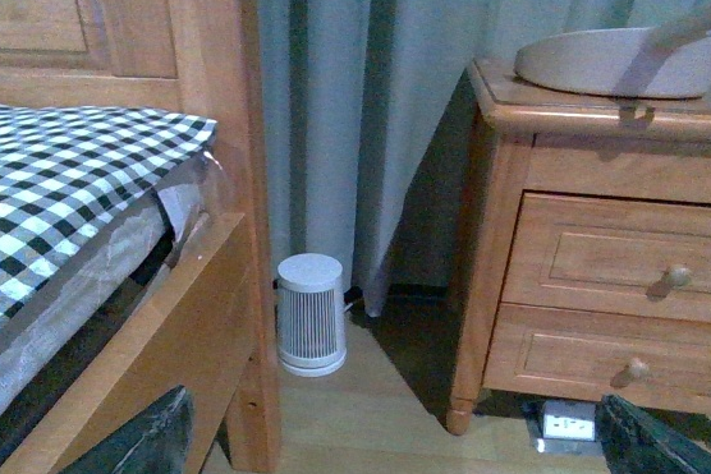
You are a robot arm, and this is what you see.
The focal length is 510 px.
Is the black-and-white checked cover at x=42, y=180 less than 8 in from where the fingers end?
no
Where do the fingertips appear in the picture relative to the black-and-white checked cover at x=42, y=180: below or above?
below
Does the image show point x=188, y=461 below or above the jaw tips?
below
